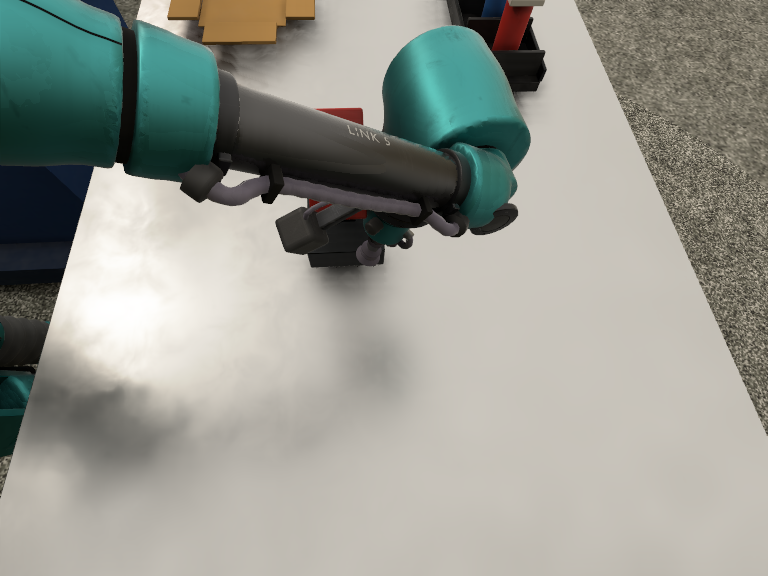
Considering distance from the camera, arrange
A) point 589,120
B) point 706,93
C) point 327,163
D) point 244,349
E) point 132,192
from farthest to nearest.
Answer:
point 706,93 → point 589,120 → point 132,192 → point 244,349 → point 327,163

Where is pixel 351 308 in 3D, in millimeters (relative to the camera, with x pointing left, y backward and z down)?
(44, -537, 28)

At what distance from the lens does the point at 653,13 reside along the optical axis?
2.267 meters

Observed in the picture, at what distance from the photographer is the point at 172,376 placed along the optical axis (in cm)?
49.0

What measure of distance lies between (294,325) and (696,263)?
5.724 ft

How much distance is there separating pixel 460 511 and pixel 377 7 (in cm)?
91.1

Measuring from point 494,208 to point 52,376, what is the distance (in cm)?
56.4

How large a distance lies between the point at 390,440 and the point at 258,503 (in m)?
0.161

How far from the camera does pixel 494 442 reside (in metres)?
0.474

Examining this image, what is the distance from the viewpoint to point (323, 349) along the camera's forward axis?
0.512 m

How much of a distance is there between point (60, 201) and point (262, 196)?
1.340m

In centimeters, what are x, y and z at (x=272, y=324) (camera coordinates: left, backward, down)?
(14.8, -52.3, 4.8)

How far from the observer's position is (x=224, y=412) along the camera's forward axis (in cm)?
47.5

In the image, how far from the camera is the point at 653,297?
1.848 feet

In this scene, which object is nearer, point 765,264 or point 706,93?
point 765,264

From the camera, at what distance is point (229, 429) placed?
468 mm

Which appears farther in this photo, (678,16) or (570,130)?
(678,16)

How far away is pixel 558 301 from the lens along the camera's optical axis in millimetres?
554

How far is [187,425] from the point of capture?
1.534 feet

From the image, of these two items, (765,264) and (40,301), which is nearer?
(40,301)

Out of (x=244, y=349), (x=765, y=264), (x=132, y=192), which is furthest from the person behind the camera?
(x=765, y=264)

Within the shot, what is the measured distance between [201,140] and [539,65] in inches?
29.78

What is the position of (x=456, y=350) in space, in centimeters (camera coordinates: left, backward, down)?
(-9.5, -51.9, 8.2)
